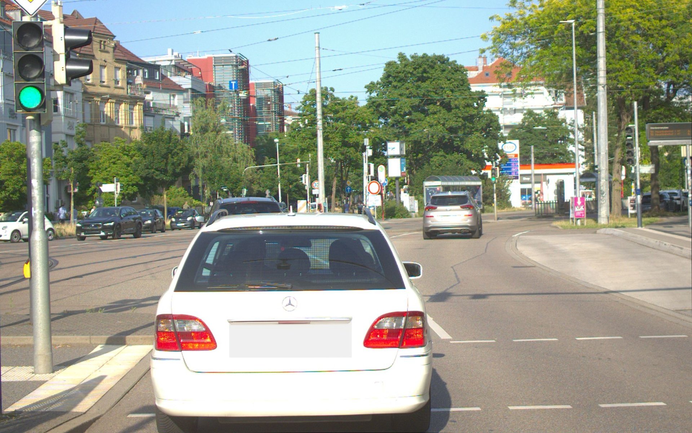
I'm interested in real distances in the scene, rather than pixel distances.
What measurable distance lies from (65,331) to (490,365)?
4868 mm

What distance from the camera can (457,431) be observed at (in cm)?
837

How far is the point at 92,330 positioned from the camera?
44.9 feet

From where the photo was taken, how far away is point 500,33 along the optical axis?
60.0 metres

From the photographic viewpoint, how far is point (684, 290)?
740 inches

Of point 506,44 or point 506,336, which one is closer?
point 506,336

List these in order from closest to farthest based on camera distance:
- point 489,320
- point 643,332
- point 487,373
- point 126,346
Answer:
point 487,373
point 126,346
point 643,332
point 489,320

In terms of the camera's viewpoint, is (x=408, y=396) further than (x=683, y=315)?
No

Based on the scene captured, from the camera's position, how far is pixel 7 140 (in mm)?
72887

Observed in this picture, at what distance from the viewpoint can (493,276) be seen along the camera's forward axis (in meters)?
23.6

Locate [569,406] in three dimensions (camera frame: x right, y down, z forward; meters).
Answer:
(1.72, 1.46, 9.39)

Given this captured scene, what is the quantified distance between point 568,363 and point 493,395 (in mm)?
1812

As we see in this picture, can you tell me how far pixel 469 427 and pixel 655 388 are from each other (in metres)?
2.25

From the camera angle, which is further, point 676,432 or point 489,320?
point 489,320

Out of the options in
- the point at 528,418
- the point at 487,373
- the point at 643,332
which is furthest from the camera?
the point at 643,332

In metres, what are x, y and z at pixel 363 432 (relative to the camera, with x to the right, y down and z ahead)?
(0.11, 1.24, 7.02)

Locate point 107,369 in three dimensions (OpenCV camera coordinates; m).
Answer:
(-2.21, 1.46, 11.53)

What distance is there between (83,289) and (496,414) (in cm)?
1372

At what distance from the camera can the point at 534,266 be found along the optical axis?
26707 mm

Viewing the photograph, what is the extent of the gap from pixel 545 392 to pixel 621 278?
12.3m

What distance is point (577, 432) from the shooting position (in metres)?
8.25

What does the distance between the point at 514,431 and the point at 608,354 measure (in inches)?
160

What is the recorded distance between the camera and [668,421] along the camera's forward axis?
8.66 meters
